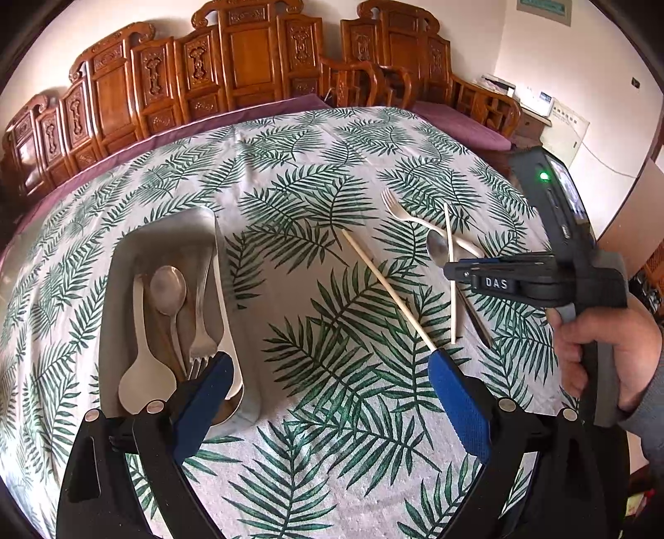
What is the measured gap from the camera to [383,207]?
327 millimetres

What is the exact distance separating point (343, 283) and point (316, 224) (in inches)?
3.50

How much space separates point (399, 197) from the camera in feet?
1.128

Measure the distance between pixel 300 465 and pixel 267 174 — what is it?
0.375 meters

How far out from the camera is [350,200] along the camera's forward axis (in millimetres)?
331

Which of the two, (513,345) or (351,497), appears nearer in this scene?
(351,497)

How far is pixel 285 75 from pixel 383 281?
3.951 ft

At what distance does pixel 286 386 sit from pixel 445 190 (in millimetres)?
359

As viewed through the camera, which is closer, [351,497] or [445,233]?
[351,497]

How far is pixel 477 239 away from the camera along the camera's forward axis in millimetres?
301

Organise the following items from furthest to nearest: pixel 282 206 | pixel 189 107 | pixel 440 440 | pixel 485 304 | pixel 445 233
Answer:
pixel 189 107, pixel 282 206, pixel 445 233, pixel 485 304, pixel 440 440

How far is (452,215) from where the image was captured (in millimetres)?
329

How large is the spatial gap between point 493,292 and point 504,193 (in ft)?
1.184

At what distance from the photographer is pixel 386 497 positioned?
0.128m

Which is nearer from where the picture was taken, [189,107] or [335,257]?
[335,257]

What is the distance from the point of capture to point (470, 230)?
310 millimetres

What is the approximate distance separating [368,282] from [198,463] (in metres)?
0.226

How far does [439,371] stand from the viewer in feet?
0.329

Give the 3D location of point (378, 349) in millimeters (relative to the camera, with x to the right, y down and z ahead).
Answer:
(39, 68, 207)

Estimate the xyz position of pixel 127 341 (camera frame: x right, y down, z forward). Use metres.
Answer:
(-0.189, 0.064, 0.173)

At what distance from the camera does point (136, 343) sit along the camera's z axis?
7.14 inches

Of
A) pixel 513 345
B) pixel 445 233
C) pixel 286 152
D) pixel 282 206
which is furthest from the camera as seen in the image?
pixel 286 152

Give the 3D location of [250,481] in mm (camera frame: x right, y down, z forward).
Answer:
(-60, 154, 133)
